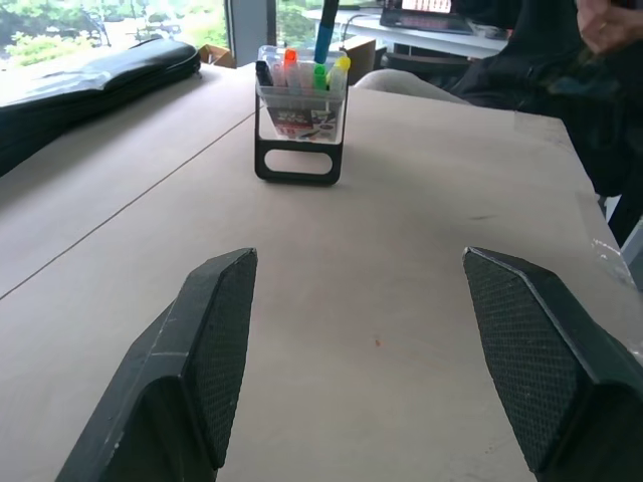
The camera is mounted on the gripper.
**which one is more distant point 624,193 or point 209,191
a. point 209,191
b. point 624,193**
b.

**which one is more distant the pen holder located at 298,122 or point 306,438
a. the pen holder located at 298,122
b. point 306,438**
a.

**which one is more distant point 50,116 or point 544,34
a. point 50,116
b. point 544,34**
b.

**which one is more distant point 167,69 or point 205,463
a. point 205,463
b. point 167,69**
b.

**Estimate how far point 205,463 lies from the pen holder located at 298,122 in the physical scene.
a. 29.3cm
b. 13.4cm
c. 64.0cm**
a.

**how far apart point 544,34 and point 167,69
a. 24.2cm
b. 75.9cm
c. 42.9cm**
b.

